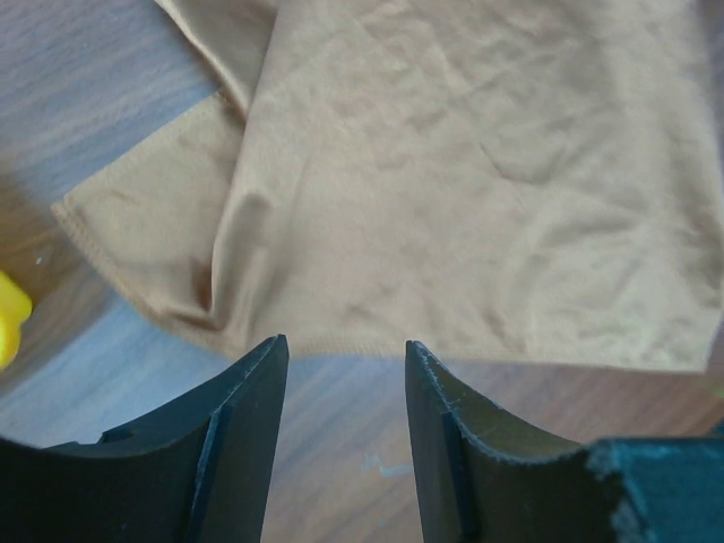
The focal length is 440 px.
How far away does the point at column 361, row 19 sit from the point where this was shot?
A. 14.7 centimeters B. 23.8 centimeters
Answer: B.
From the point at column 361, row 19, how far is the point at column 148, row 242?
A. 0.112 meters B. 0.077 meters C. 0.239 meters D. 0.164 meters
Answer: D.
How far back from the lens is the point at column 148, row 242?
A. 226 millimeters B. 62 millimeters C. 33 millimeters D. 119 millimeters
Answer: A.
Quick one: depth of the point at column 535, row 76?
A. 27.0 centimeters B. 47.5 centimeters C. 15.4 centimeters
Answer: A.
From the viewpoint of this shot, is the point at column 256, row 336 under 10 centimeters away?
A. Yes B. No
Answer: B.
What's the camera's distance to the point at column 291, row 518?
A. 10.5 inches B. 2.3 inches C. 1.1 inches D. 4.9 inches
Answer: A.
